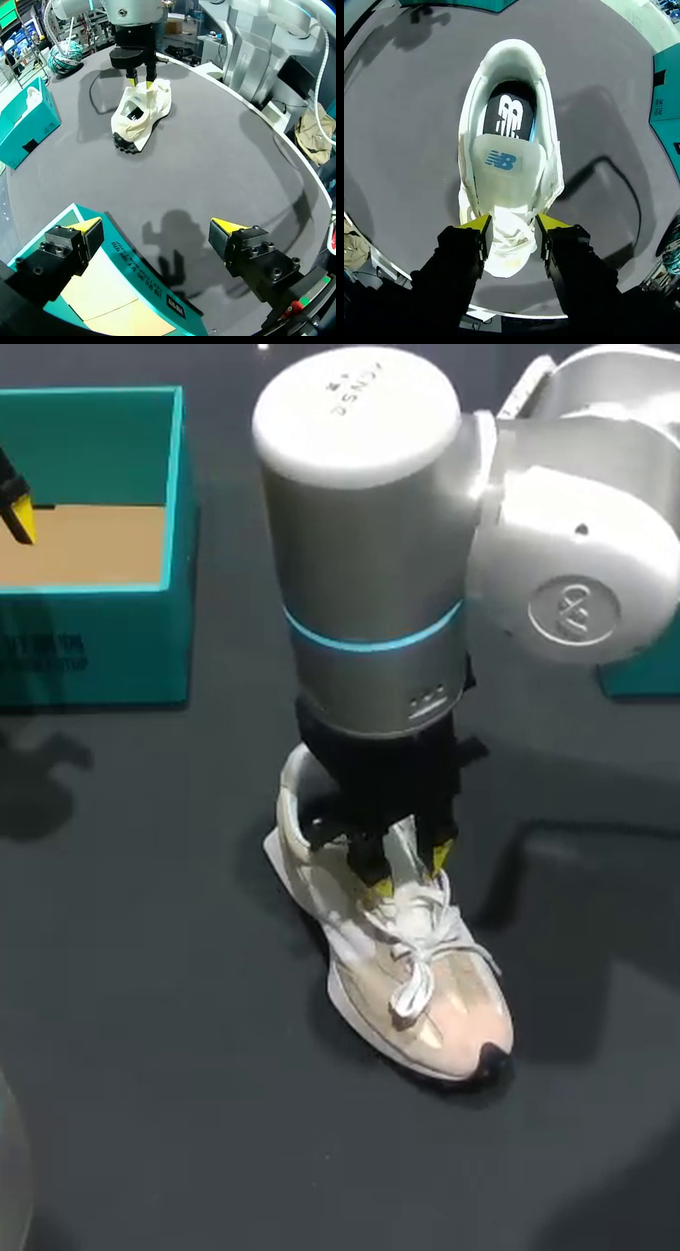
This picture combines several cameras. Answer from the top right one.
The surface at (444, 152) or the surface at (613, 238), farther from camera?
(A) the surface at (444, 152)
(B) the surface at (613, 238)
=> B
Which is at less depth: the surface at (428, 103) or the surface at (615, 223)?
(A) the surface at (615, 223)
(B) the surface at (428, 103)
=> B
Please estimate how far the surface at (613, 238) lies from the surface at (420, 260).
(A) 42 centimetres
(B) 90 centimetres
(C) 192 centimetres
=> A
Next, the distance between the surface at (615, 223) and the surface at (606, 123).
(A) 11 centimetres
(B) 21 centimetres
=> B
What's the camera's distance to the surface at (606, 123)?
(A) 9 centimetres
(B) 21 centimetres
(C) 33 centimetres
(D) 14 centimetres
=> B
